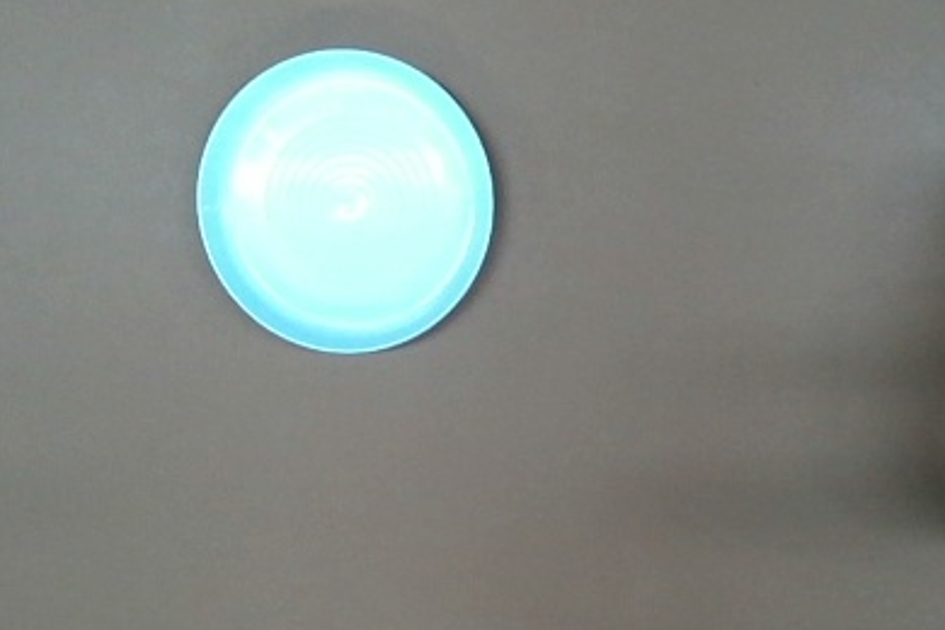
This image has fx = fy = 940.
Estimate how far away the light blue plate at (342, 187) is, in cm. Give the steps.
Real size ≈ 18.4 cm
Edges: (345, 52), (345, 352)
Size in pixels = 352 - 52 = 300 px
Depth = focal length × real size / size in pixels = 940 × 18.4 / 300 = 57.7 cm
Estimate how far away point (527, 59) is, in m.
0.580
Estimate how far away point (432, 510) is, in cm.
62.8
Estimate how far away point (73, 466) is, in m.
0.631
